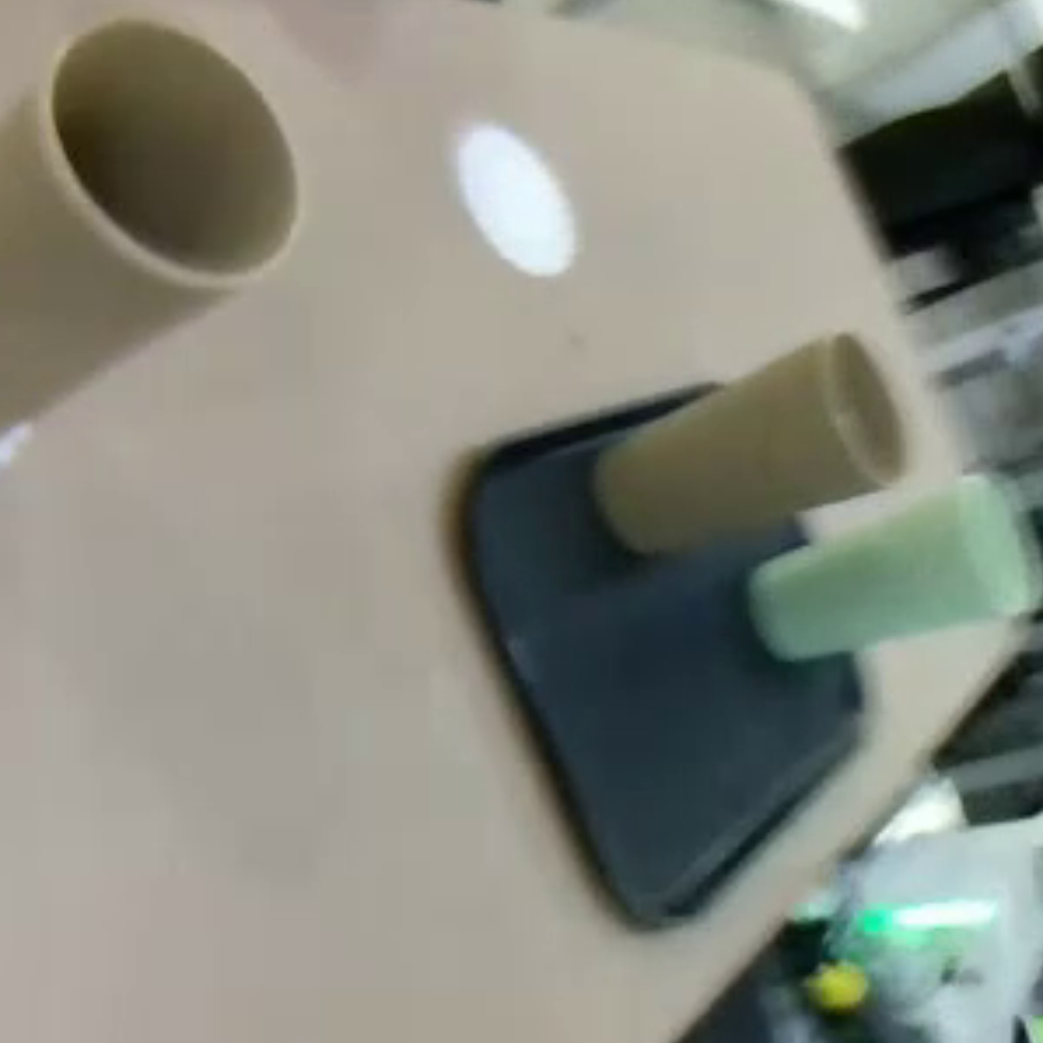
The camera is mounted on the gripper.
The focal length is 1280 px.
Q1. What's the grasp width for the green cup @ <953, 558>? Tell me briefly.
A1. Just about 7.0 cm.

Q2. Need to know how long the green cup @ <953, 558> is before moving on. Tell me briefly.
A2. Probably 17.9 cm.

